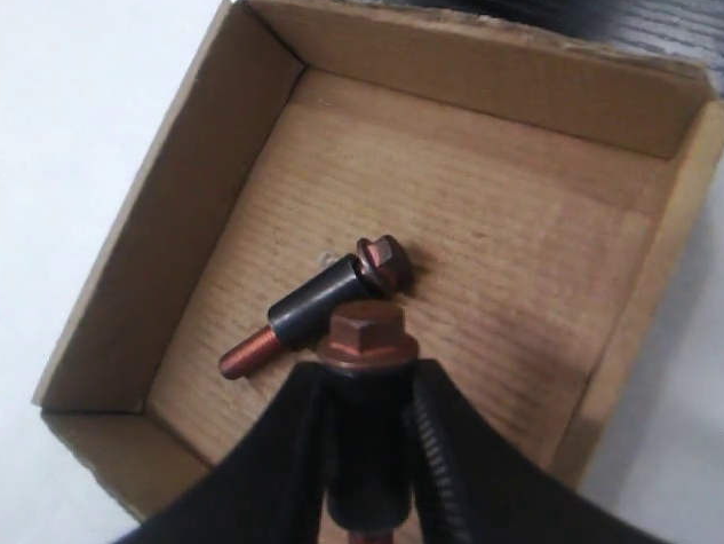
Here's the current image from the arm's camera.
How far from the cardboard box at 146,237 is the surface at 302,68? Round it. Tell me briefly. roughly 9 centimeters
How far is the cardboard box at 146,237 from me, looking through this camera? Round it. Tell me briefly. It's about 20 centimeters away.
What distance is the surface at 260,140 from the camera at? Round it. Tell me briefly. It's 22 centimeters away.
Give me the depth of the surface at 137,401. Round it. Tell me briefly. I'd say 22 centimeters.
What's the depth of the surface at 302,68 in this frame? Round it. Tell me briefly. I'd estimate 22 centimeters.
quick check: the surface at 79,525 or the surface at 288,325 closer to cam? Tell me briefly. Pretty sure it's the surface at 288,325.
